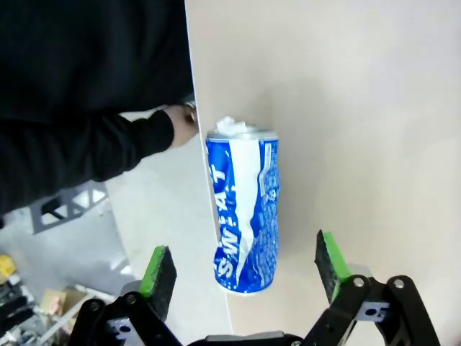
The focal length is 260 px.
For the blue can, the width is 44 mm.
